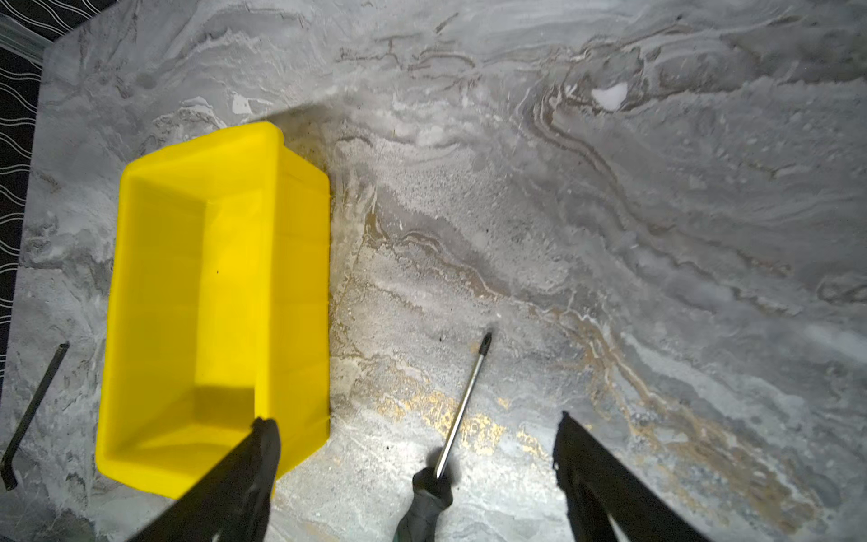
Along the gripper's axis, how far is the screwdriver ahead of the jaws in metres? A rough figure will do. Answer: 0.06 meters
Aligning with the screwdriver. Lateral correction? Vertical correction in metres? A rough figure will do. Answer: 0.01 meters to the right, 0.13 meters down
